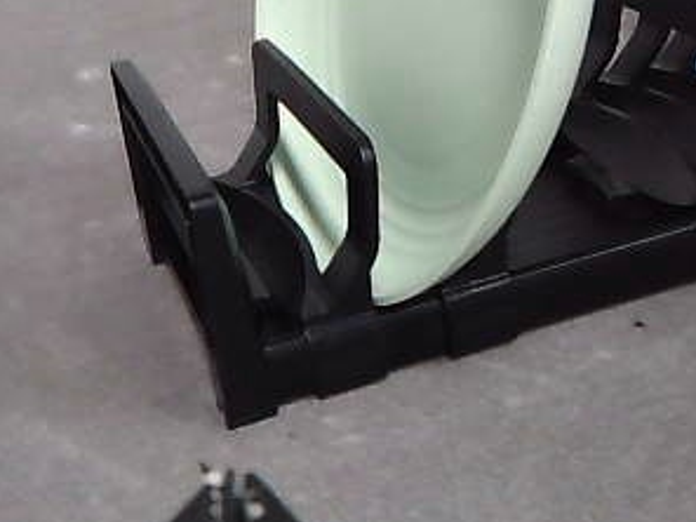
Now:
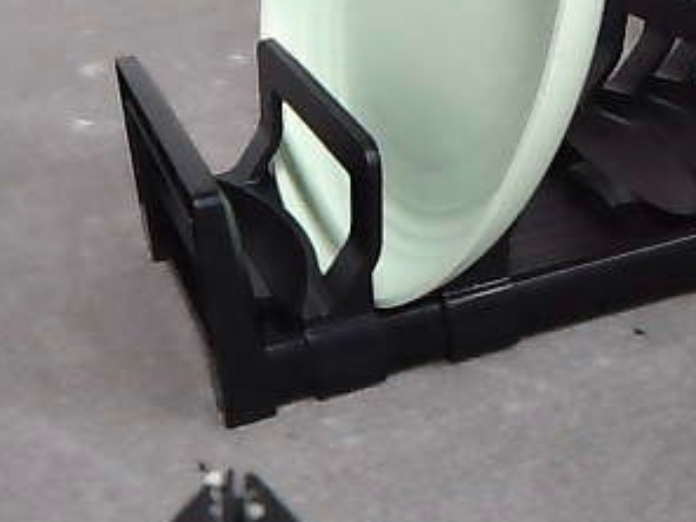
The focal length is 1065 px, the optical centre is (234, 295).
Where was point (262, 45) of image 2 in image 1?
[256, 46]
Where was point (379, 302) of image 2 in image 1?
[378, 299]
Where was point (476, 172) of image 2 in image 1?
[471, 168]
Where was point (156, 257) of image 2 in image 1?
[155, 260]
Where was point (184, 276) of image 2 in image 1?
[183, 278]
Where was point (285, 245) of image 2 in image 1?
[283, 245]
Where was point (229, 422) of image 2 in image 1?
[230, 422]
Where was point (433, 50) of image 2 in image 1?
[427, 47]
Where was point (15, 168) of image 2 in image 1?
[13, 174]
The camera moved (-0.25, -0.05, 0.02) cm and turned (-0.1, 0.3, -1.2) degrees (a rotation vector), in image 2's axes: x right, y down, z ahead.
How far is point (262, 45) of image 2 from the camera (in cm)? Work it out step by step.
Match in image 1: (256, 46)
Lens distortion: small
Corrected for the turn = (256, 46) rotated by (0.1, -0.3, 1.2) degrees = (256, 45)
Disparity in x = 256 - 262 = -6 px, too small to triangulate
Estimated depth ≈ 38.1 cm
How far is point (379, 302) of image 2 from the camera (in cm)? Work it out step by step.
Match in image 1: (378, 299)
Lens distortion: small
Corrected for the turn = (378, 299) rotated by (0.1, -0.3, 1.2) degrees = (372, 300)
Disparity in x = 372 - 379 = -7 px, too small to triangulate
Estimated depth ≈ 32.7 cm
